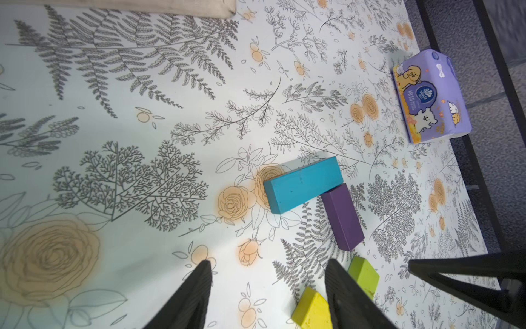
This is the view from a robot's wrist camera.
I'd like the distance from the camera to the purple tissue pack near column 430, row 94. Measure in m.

Maybe 0.293 meters.

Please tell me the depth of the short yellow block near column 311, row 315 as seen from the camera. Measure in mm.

It's about 154 millimeters away.

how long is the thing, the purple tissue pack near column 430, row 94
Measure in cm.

I'd put the purple tissue pack near column 430, row 94 at 13.4 centimeters.

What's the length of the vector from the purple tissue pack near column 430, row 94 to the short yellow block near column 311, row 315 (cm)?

That's roughly 34.5 centimeters.

